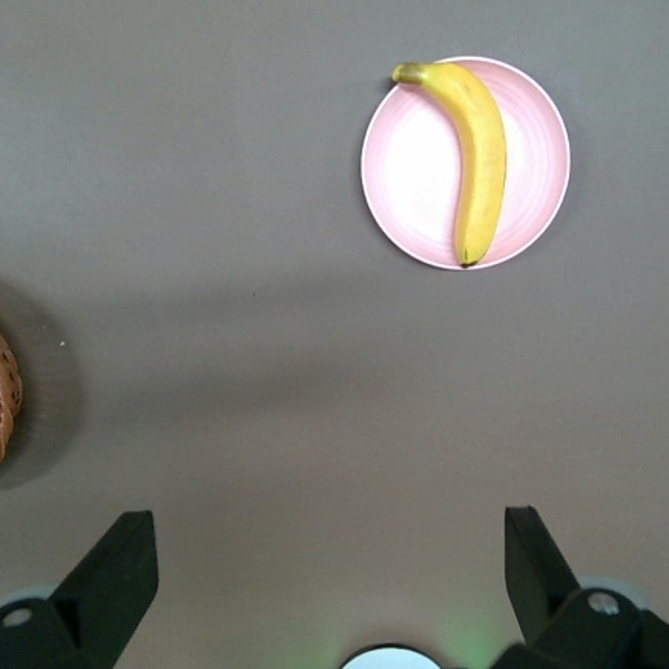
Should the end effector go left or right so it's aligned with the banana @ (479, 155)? Right.
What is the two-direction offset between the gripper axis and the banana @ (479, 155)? Right by 4in; up by 6in.
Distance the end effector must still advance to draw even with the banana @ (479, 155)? Approx. 16in.
